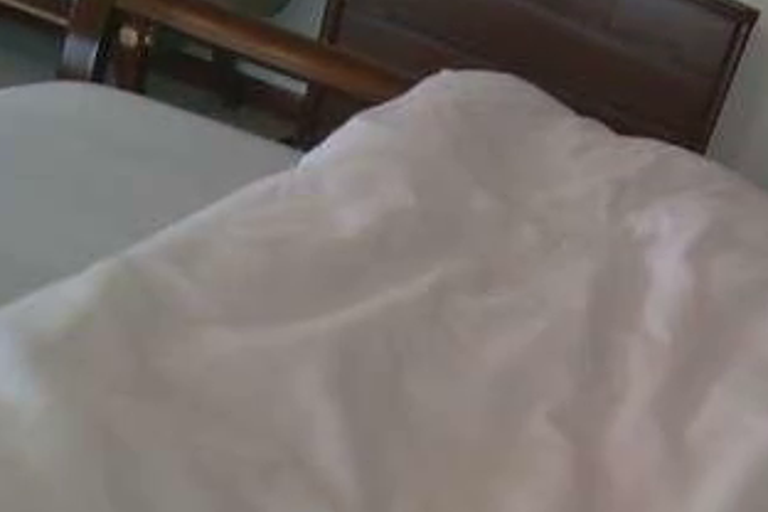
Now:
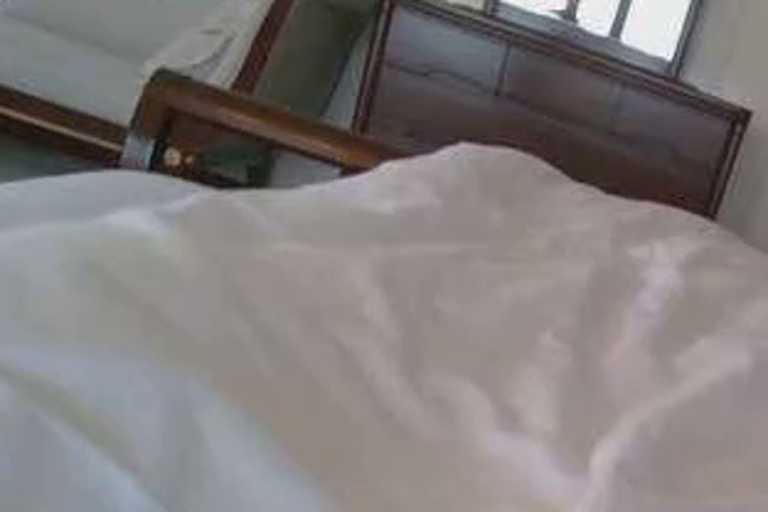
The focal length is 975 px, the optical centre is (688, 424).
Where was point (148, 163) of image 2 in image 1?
[93, 66]
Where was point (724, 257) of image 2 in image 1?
[735, 228]
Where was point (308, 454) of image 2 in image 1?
out of view
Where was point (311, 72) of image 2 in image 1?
out of view
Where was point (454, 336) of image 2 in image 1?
[427, 448]
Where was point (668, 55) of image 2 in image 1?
out of view
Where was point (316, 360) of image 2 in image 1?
out of view
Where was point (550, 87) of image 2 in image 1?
out of view
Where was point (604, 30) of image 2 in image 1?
out of view
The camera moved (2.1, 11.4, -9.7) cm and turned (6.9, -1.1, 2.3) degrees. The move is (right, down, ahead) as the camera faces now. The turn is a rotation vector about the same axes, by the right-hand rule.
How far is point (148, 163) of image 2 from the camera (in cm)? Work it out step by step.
Same point in image 1: (93, 66)
Lens distortion: too large to triangulate
Depth ≈ 151.8 cm
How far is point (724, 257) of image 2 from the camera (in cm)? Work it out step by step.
Same point in image 1: (735, 228)
Lens distortion: small
Corrected for the turn = (735, 228) rotated by (-6.9, 1.1, -2.3) degrees = (747, 346)
Parallax in y = 346 − 257 = 89 px
Pixels from centre = 346 − 424 = -78 px
Depth = (focal length × move down − pixels from centre × move ahead) ÷ parallax = (975 × 11.4 − (-78) × (-9.7)) ÷ 89 = (11115 − 756.6) ÷ 89 = 10358.4 ÷ 89 = 116.4 cm
